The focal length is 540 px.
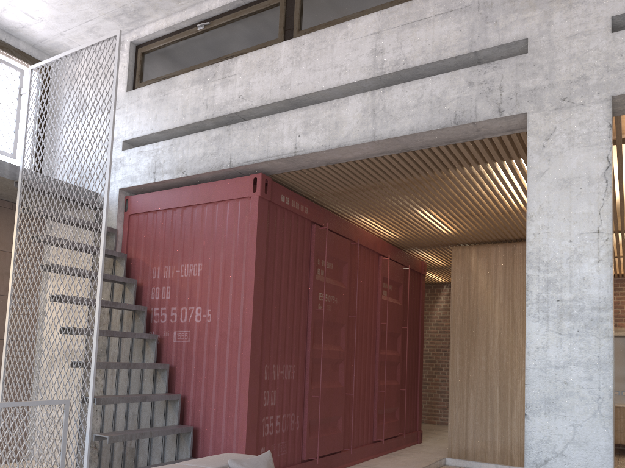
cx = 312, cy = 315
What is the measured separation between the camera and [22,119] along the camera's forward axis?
6.49 m

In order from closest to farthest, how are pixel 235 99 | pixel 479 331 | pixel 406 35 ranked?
pixel 406 35, pixel 235 99, pixel 479 331

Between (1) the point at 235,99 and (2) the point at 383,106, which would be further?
(1) the point at 235,99

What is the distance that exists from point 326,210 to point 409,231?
1661mm

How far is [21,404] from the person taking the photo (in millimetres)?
4156

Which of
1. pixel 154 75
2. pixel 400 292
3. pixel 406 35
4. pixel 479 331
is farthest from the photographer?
pixel 400 292

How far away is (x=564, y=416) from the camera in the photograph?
3.51 m

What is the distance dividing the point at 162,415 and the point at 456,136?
377cm

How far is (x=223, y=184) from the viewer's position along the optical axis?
17.6 feet

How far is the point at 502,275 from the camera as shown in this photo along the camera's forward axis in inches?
299

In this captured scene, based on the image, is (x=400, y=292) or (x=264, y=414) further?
(x=400, y=292)

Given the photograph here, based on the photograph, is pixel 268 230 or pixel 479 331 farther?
pixel 479 331

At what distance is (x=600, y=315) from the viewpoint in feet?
11.4

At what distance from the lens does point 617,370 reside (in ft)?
32.3

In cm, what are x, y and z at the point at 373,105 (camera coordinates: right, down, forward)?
(51, -175, 446)

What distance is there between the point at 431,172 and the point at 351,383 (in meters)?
2.92

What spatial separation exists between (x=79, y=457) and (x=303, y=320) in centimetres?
292

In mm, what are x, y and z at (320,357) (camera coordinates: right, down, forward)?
(94, 489, 6097)

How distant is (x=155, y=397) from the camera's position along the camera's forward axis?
4.99 meters

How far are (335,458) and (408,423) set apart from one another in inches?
99.8

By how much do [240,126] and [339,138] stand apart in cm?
114

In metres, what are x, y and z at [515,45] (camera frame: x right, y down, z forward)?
(1.50, -2.00, 3.97)

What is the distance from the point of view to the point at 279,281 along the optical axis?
17.9 ft
